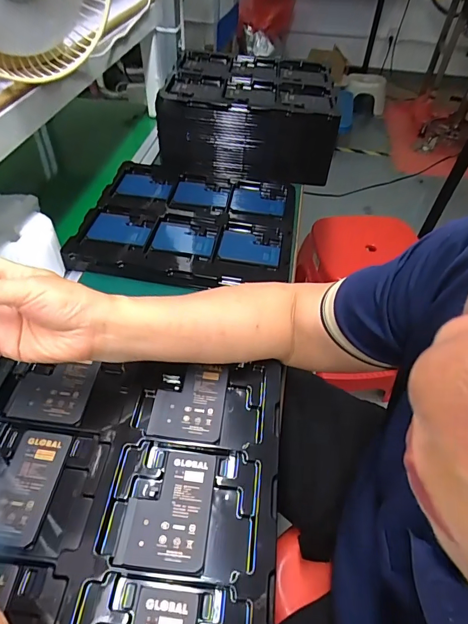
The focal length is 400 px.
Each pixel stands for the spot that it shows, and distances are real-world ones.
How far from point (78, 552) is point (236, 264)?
39.3cm

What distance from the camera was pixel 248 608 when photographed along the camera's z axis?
28.2cm

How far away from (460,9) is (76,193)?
1.884m

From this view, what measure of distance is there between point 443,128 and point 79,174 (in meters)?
1.843

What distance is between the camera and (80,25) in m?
0.465

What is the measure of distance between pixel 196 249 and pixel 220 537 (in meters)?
0.392

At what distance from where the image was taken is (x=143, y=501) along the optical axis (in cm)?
32.9

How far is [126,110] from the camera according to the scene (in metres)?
0.925

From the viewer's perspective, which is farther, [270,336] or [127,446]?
[270,336]

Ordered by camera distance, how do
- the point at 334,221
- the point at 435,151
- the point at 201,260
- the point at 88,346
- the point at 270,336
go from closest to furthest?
the point at 88,346 < the point at 270,336 < the point at 201,260 < the point at 334,221 < the point at 435,151

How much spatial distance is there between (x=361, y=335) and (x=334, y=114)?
47.1 cm

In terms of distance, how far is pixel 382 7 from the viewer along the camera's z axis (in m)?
1.982

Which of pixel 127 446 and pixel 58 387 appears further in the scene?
pixel 58 387

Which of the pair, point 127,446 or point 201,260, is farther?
point 201,260

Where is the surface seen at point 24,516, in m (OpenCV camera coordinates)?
(-0.164, 0.160, 0.315)

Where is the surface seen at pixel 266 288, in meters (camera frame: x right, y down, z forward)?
(0.035, -0.025, 0.431)

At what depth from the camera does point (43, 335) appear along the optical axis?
326 millimetres

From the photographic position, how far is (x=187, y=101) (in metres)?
0.686

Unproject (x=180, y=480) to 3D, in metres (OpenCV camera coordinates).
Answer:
(-0.045, 0.143, 0.341)

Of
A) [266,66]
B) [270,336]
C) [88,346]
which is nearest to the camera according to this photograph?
[88,346]

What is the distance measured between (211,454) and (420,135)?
92.98 inches

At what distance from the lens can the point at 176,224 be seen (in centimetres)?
63.3

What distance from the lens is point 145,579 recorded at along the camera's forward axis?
293mm
